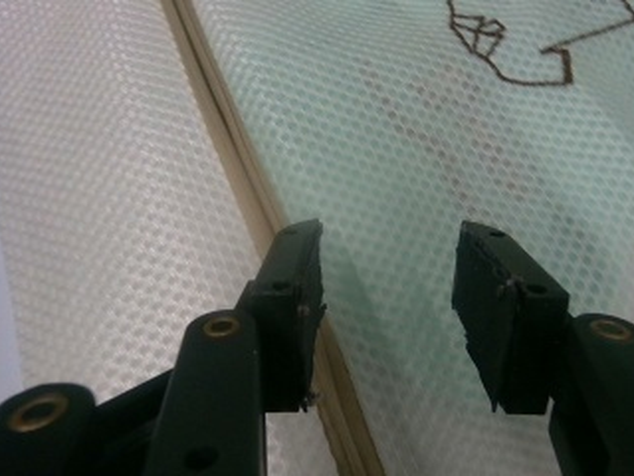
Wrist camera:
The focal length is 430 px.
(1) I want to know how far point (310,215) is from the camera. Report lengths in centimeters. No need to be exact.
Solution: approximately 12cm
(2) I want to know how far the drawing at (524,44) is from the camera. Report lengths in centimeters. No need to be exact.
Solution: approximately 17cm
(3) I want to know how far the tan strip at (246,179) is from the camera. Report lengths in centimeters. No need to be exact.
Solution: approximately 14cm
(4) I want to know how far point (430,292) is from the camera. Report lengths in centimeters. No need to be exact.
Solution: approximately 11cm
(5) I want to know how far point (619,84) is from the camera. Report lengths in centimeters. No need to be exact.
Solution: approximately 16cm
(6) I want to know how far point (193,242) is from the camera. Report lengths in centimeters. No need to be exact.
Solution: approximately 12cm
